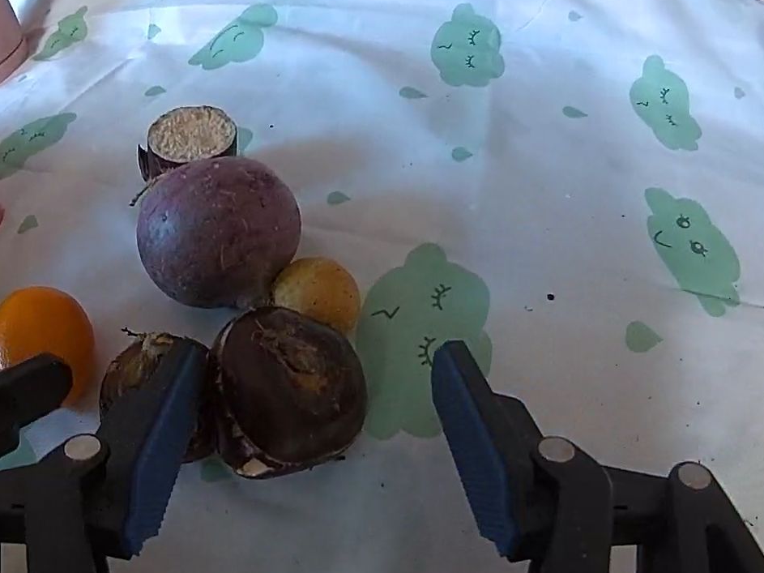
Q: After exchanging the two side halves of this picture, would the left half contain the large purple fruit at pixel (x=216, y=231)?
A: no
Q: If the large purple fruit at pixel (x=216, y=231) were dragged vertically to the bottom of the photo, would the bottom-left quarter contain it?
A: yes
